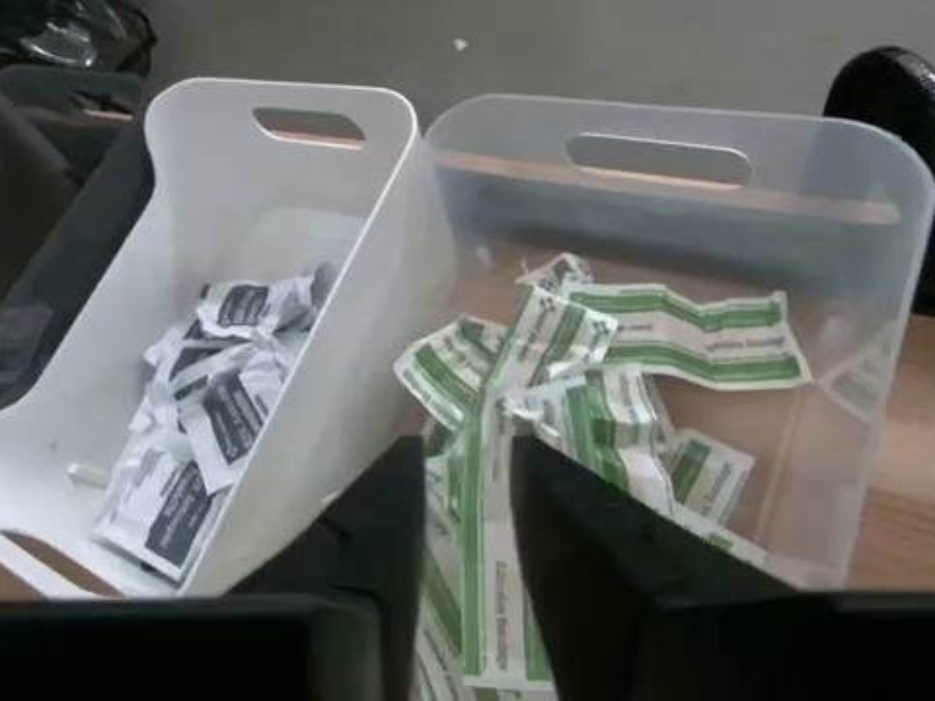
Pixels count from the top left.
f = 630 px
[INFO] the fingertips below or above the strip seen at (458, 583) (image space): above
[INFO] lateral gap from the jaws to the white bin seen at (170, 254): 13 cm to the left
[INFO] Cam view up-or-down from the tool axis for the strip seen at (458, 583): down
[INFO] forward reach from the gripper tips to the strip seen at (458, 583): 6 cm
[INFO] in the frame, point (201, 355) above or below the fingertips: above
